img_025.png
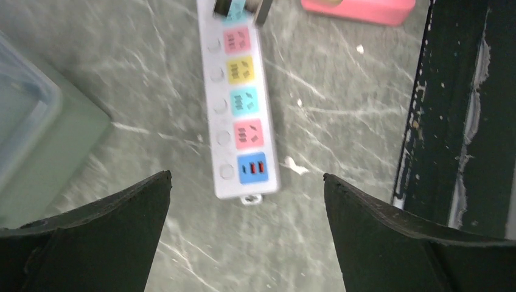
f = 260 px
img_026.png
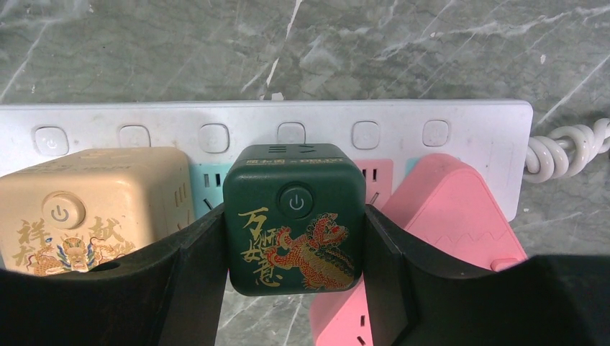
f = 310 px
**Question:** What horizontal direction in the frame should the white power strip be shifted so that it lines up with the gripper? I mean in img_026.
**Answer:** left

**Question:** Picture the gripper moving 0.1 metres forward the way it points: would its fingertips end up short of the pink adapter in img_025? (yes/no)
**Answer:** yes

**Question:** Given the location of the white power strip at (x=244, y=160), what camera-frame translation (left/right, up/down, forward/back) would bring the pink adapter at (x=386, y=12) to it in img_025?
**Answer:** 0.174 metres left, then 0.182 metres down, then 0.004 metres back

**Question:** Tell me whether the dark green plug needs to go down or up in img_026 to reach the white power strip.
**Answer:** up

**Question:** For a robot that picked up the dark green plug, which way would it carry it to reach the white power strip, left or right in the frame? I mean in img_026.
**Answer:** right

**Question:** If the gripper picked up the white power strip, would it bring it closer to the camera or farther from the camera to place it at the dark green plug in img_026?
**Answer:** closer

